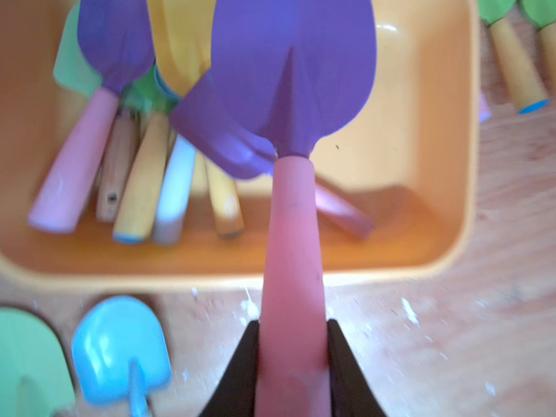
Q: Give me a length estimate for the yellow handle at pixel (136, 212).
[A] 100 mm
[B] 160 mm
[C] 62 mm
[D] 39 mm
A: [A]
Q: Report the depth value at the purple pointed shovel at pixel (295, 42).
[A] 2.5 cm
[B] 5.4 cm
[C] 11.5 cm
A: [C]
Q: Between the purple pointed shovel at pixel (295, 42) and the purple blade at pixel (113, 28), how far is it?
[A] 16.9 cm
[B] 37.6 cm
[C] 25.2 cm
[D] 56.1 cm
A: [A]
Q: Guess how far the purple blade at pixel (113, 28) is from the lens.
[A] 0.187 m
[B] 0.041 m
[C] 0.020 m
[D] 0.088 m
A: [A]
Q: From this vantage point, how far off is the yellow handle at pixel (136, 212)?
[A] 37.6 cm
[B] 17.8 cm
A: [B]
